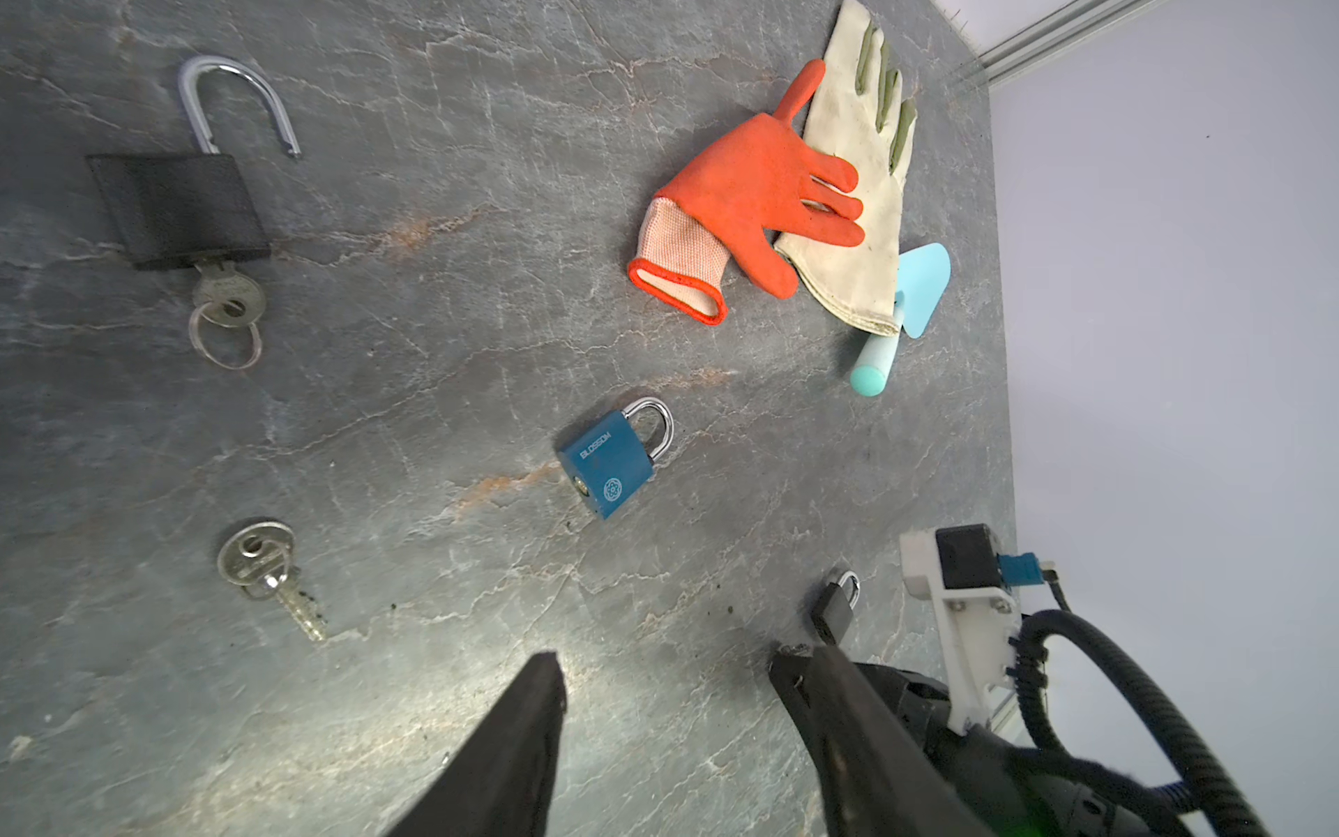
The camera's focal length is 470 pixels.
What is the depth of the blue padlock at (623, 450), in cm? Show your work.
True span ≈ 3.6 cm
Opposite edges: (601, 420), (646, 481)
Span in pixels = √((646 − 601)² + (481 − 420)²) = 76 px
Depth = focal length × true span ÷ span in pixels = 470 × 3.6 ÷ 76 = 22.3 cm
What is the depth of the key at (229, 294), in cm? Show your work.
True span ≈ 2.0 cm
Opposite edges: (229, 261), (229, 327)
Span in pixels = 327 − 261 = 66 px
Depth = focal length × true span ÷ span in pixels = 470 × 2.0 ÷ 66 = 14.2 cm
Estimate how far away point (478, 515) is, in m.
0.197
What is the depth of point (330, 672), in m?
0.164
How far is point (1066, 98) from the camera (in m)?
0.598
